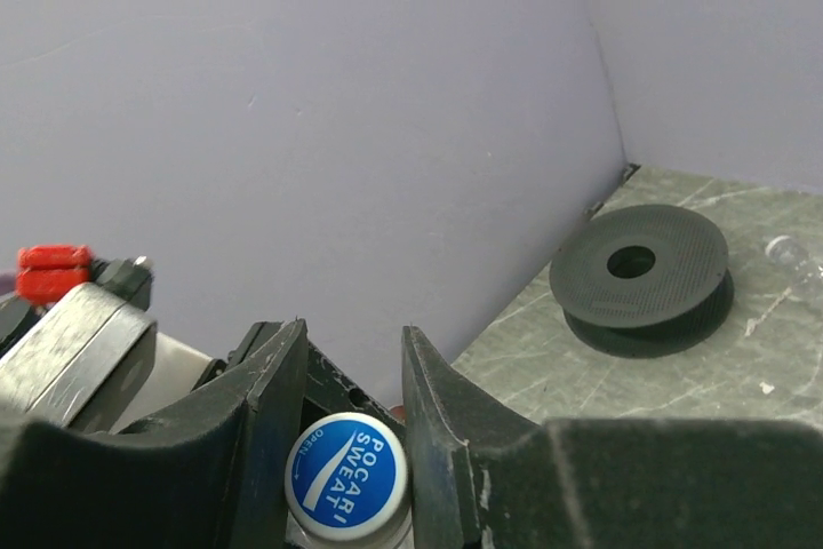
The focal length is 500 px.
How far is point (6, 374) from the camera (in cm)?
12.1
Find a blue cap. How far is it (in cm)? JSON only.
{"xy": [348, 462], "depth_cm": 11.2}
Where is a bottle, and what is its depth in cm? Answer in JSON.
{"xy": [818, 280], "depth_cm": 53.9}
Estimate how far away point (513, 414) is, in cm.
8.1
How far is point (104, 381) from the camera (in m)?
0.127
